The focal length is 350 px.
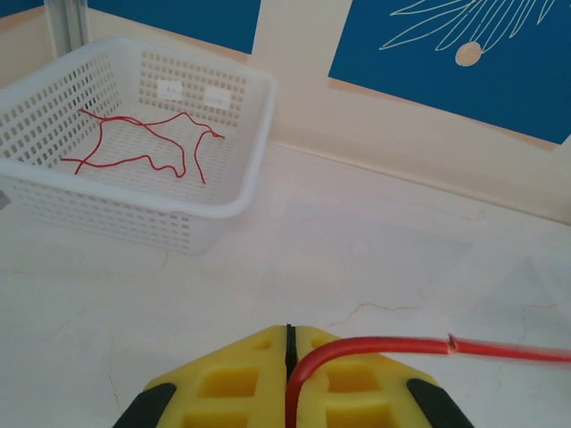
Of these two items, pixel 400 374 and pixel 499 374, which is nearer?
pixel 400 374

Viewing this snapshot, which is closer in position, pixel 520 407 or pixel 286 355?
pixel 286 355

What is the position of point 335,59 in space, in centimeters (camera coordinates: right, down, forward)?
(7.6, -23.5, 53.2)

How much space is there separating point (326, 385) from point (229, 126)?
55.1 centimetres

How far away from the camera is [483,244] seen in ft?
1.76

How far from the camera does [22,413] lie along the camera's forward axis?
24.4 cm

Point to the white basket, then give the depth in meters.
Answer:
[135,223], 0.329 meters

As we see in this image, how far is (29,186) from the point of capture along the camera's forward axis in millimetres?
302

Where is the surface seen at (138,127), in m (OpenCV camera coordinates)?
(-0.222, -0.130, 0.526)

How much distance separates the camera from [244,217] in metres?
0.45

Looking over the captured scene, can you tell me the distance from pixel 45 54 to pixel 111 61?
0.09m

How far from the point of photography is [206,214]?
0.29m

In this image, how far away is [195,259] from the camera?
380 mm

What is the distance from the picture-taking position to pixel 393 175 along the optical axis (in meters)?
0.65

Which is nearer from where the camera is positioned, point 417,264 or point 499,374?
point 499,374

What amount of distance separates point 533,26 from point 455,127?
165 mm

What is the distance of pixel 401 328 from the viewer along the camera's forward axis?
1.245 feet

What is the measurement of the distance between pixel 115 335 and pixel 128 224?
0.10 m
